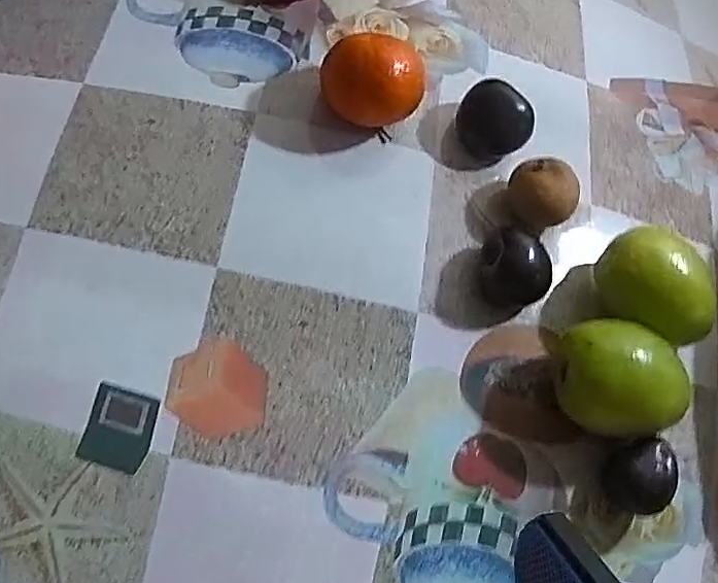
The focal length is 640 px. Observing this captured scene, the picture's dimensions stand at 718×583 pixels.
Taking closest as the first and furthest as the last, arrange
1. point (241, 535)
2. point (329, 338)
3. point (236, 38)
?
point (241, 535) → point (329, 338) → point (236, 38)

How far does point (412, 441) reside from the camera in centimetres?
19.2

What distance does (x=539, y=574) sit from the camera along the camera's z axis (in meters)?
0.102

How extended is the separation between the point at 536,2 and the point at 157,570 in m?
0.278

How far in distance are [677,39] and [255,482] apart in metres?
0.295

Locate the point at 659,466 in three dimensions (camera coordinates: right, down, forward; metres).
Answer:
(0.102, 0.055, 0.188)

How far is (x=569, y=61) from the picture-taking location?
25.9 centimetres

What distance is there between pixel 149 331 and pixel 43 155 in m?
0.077

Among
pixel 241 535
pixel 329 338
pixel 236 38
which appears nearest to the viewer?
pixel 241 535

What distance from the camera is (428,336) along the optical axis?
205 mm

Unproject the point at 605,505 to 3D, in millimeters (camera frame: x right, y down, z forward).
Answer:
(88, 72, 200)

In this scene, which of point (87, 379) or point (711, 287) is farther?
point (711, 287)

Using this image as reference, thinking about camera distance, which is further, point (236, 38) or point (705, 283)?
point (236, 38)

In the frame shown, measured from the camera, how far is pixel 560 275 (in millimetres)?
224

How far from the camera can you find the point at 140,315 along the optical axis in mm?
186

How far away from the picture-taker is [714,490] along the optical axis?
0.694ft

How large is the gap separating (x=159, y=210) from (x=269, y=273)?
0.139 feet

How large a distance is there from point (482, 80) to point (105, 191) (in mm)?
152

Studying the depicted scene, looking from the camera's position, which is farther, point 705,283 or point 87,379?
point 705,283

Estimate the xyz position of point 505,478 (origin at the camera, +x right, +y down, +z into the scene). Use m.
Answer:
(0.049, 0.059, 0.194)

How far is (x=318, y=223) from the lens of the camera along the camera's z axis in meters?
0.209

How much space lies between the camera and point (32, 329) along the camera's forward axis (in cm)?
17.7

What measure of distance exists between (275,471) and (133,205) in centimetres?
9.8
